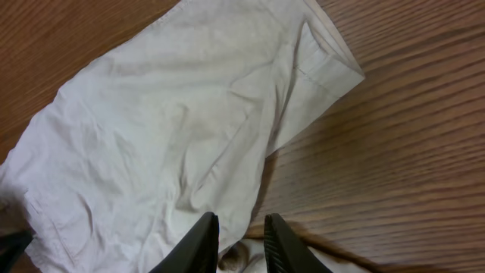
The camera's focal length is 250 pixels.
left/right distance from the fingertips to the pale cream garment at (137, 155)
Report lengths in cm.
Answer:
left: 12.8
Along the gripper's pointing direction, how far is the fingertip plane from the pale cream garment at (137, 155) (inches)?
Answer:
7.6
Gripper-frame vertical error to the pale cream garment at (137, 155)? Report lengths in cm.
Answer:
down: 7.8
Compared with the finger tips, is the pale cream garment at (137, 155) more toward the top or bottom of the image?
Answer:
top
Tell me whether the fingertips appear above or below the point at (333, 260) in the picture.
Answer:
above
